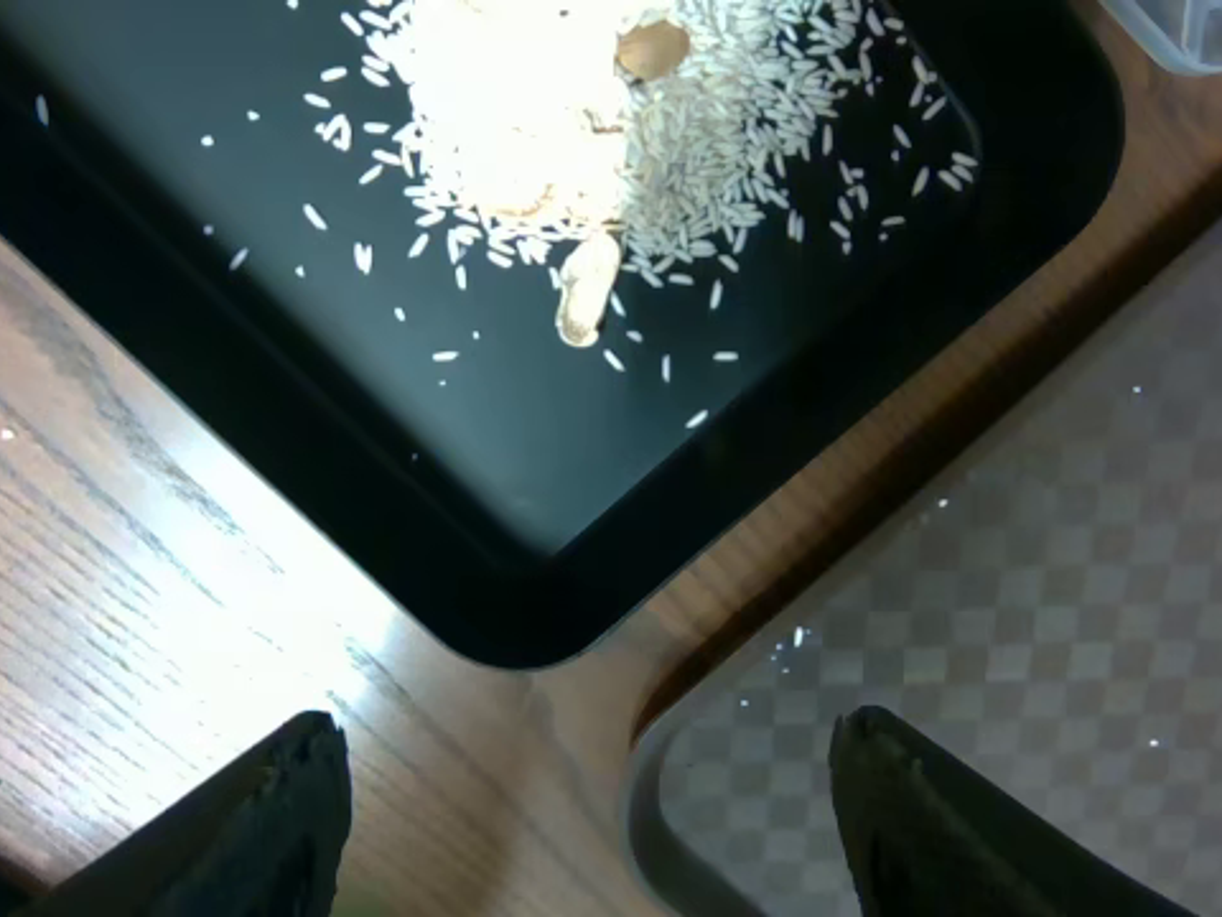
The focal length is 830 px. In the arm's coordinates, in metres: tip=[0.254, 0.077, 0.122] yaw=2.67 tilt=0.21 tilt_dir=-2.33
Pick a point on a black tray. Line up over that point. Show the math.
Black tray: pixel (518, 492)
Where the gripper would land: (552, 462)
Error right in the picture ≈ -0.009 m
Error up in the picture ≈ -0.008 m
Picture right, in the arm's axes = (cos(yaw), sin(yaw)) = (cos(2.67), sin(2.67)) = (-0.891, 0.454)
Picture up, in the arm's axes = (-sin(yaw), cos(yaw)) = (-0.454, -0.891)
Move = error right · picture right + error up · picture up = -0.009 · (-0.891, 0.454) + (-0.008) · (-0.454, -0.891) = (0.012, 0.003) m
Target = tip + move = (0.254, 0.077) + (0.012, 0.003) = (0.266, 0.080) m
Length of the move = √(0.012² + 0.003²) = 0.012 m
Lined up already (within 0.02 m)? 0.012 < 0.02, so yes
